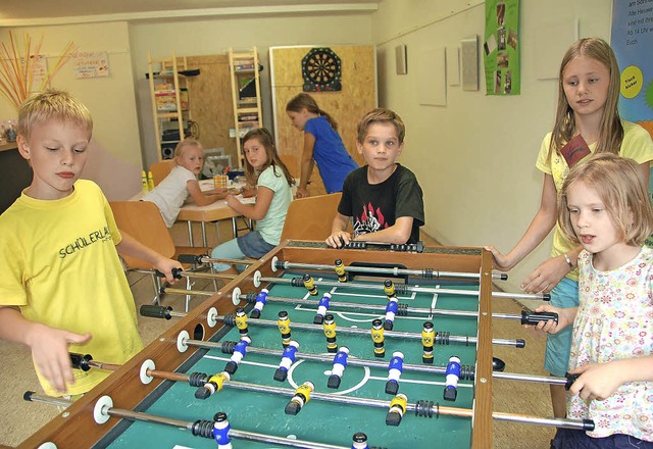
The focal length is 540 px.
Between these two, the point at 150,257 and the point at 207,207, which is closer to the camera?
the point at 150,257

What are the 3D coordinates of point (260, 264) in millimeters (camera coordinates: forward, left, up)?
(1809, 219, -134)

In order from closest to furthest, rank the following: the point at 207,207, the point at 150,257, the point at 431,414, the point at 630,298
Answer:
the point at 431,414, the point at 630,298, the point at 150,257, the point at 207,207

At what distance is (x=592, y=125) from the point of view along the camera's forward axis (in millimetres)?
1725

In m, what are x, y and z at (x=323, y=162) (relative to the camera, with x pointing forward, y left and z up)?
(3.99, 0.02, 0.45)

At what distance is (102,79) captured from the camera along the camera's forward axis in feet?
22.9

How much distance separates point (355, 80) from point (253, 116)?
1363 millimetres

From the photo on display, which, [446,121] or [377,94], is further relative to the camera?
[377,94]

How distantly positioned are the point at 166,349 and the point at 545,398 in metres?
1.82

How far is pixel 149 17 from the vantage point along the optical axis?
6.85 meters

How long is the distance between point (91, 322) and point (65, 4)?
554cm

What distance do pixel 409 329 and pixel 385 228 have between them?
32.1 inches

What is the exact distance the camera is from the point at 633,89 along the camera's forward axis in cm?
212

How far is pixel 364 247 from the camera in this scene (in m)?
1.91

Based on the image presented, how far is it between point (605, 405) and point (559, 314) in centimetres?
28

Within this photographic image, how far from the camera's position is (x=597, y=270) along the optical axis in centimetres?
133

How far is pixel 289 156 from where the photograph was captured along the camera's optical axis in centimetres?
497

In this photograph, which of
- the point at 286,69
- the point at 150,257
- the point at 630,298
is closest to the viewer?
the point at 630,298

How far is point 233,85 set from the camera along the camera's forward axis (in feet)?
21.4

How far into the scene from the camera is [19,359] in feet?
10.5

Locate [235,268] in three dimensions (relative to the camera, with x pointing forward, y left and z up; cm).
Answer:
(342, 57, -28)

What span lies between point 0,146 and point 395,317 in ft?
15.7
